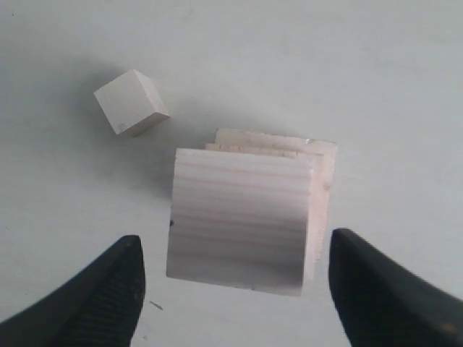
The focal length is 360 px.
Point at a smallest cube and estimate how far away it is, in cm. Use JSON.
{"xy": [131, 103], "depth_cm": 29.3}
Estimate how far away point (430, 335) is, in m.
0.06
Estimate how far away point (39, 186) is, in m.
0.35
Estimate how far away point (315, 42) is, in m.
0.31
